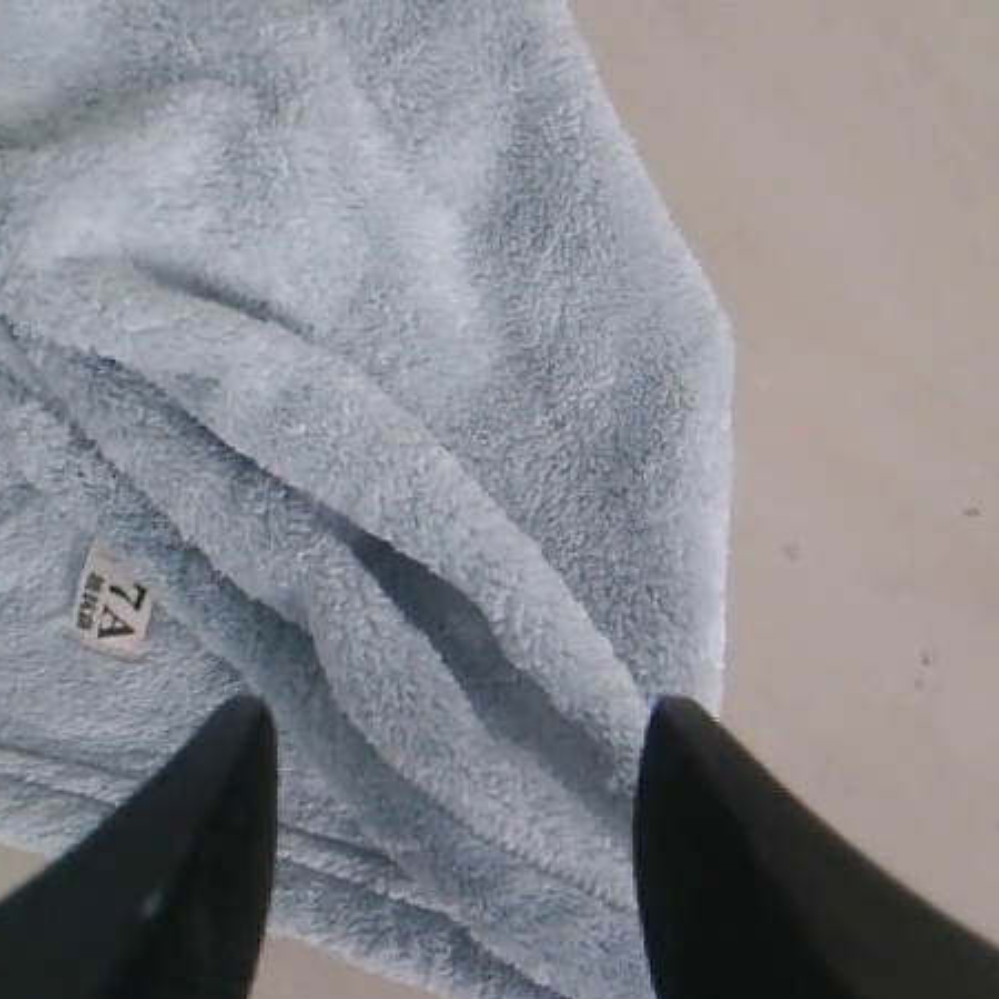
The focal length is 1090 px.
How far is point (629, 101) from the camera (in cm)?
29.1
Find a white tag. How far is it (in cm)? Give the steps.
Pixel: (112, 609)
Opposite edges: (102, 650), (123, 566)
Size in the image = √((123 − 102)² + (650 − 566)²) = 87 px
Physical size ≈ 2.1 cm
Distance from the camera = focal length × physical size / size in the image = 1090 × 2.1 / 87 = 26.3 cm
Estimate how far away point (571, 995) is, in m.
0.243
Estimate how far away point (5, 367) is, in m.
0.284
